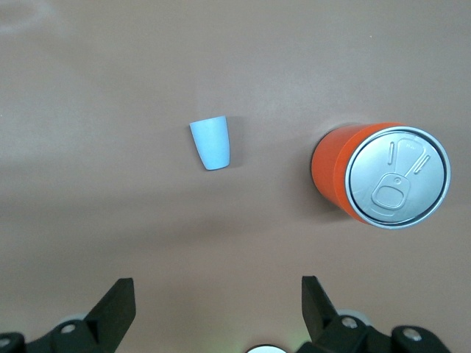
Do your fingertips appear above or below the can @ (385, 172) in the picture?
The fingertips appear below the can @ (385, 172) in the picture.

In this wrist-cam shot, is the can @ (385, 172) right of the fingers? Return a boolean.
True

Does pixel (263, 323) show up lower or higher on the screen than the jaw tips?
In the image, pixel (263, 323) appears lower than the jaw tips.

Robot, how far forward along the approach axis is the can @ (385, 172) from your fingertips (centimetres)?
Looks like 28.9 centimetres.

